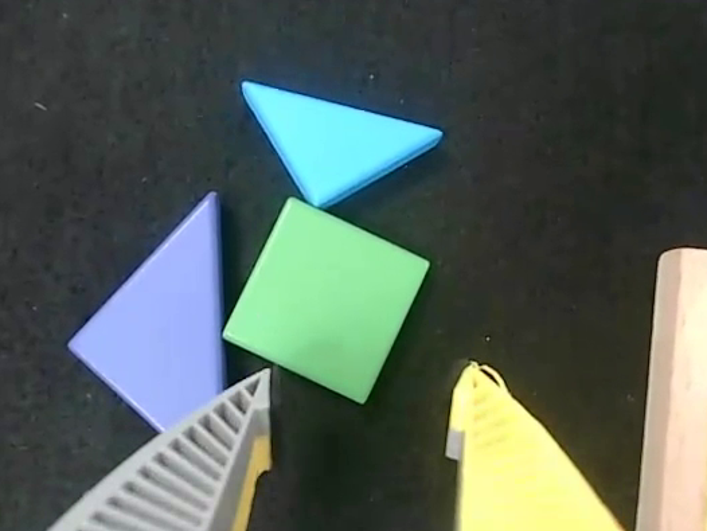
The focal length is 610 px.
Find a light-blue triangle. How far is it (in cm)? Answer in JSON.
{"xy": [342, 143], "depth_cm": 13.6}
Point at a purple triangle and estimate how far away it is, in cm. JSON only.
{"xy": [167, 331], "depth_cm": 13.2}
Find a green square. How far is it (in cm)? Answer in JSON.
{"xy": [328, 297], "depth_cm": 13.2}
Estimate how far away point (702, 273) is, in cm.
13.6
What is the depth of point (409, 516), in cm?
13.8
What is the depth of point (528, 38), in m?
0.146
